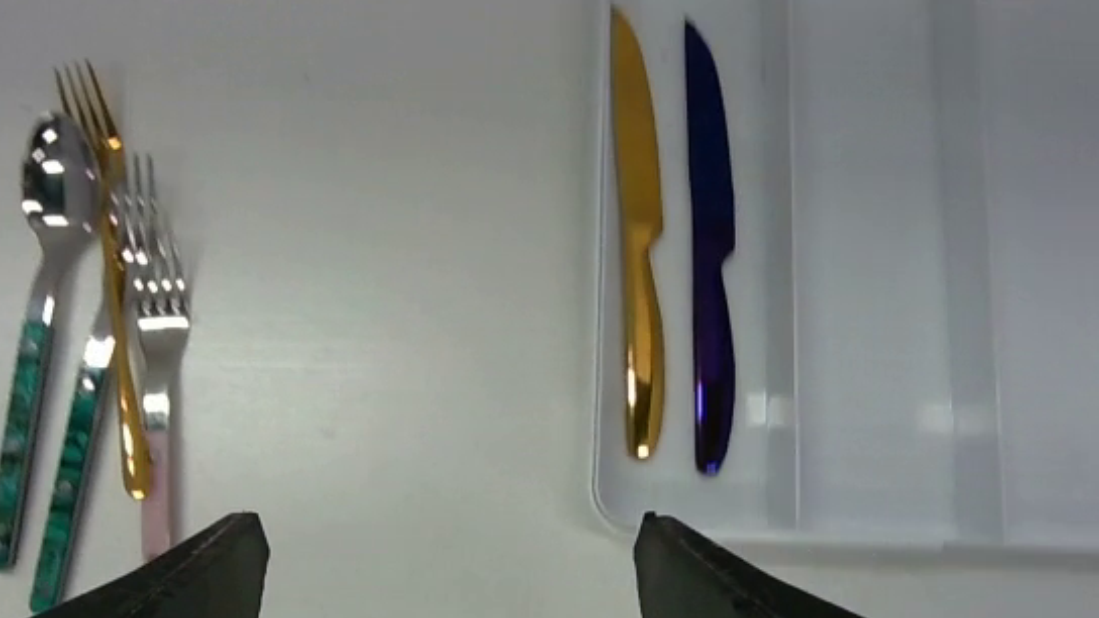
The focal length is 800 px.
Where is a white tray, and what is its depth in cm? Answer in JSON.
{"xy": [857, 538], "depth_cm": 33.4}
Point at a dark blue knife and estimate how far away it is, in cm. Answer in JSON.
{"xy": [708, 243], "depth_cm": 35.2}
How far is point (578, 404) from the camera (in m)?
0.354
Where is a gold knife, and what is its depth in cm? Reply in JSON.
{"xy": [635, 243], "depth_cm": 35.4}
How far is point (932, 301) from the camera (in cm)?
34.7
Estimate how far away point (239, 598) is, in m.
0.135
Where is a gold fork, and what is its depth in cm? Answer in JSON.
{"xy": [114, 285], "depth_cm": 36.9}
